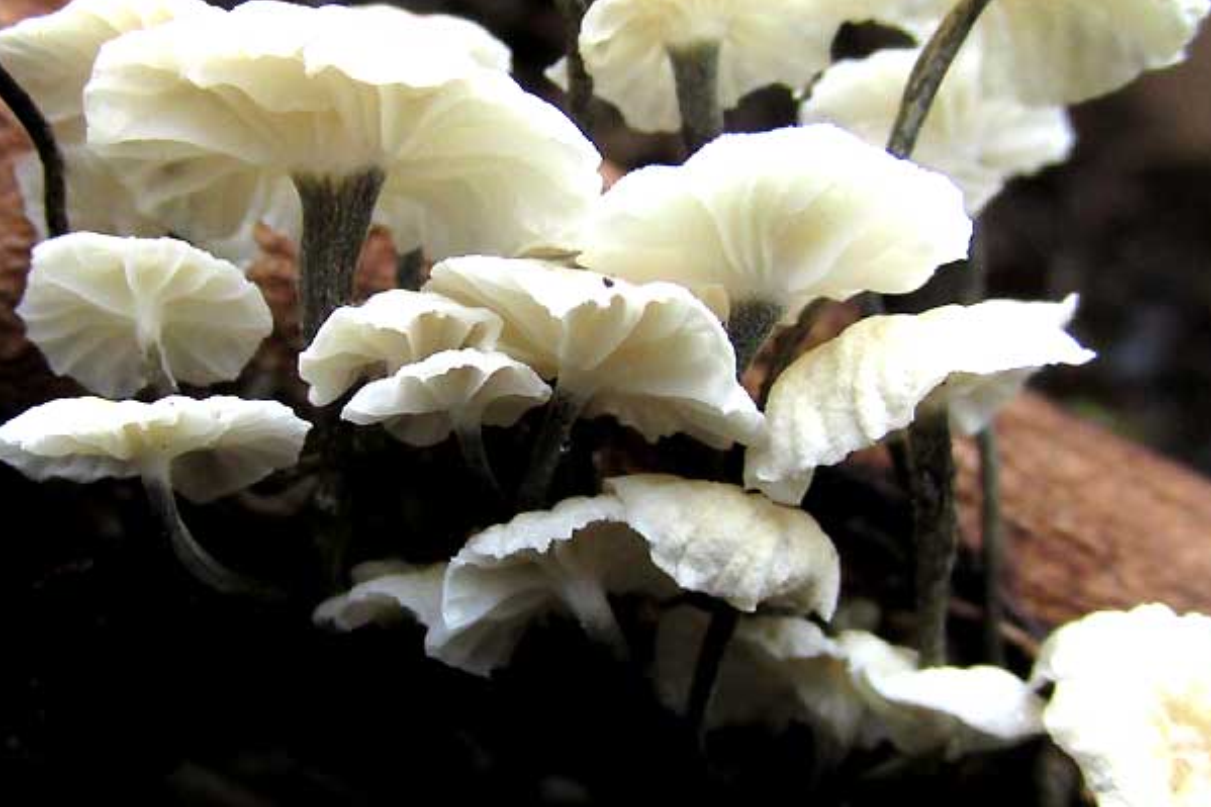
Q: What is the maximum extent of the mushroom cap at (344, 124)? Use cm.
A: 1.5
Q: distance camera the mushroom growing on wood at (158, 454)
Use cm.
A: 6.5
